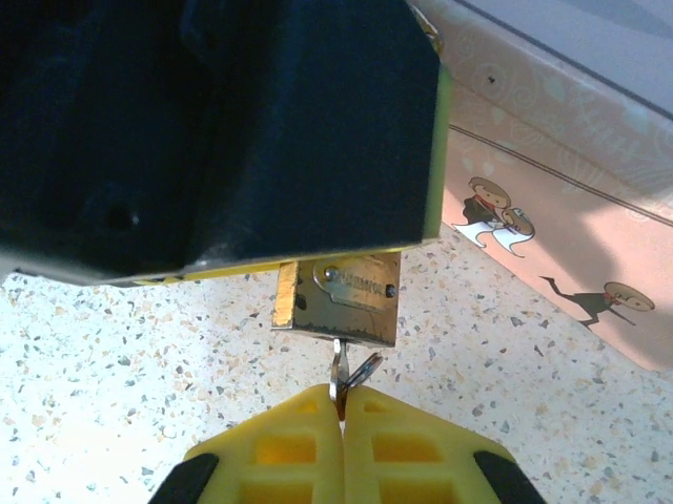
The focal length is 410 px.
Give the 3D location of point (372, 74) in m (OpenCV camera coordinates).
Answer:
(0.005, -0.027, 0.061)

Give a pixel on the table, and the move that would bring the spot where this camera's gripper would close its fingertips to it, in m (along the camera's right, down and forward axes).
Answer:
[106, 368], offset (-0.084, 0.005, 0.053)

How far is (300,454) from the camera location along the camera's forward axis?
7.3cm

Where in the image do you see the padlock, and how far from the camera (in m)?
(342, 299), 0.083 m

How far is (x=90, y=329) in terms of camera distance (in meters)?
0.15

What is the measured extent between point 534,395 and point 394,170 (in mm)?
112

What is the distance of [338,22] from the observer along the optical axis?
2.23 inches

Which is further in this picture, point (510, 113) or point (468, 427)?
point (468, 427)

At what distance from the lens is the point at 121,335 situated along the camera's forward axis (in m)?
0.15

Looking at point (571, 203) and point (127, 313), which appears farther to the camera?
point (127, 313)

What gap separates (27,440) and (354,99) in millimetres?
159

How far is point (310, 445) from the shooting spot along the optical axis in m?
0.07

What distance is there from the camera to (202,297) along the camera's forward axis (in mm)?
154

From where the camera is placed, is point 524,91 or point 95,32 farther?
point 524,91

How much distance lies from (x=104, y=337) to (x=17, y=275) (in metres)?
0.05

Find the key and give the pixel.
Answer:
(337, 370)

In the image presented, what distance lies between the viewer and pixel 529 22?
0.08 metres

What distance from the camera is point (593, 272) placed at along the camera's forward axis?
11.8 centimetres

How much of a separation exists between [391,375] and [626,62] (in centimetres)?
10.7

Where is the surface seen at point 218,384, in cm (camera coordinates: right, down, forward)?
(-4.2, 4.5, 14.3)
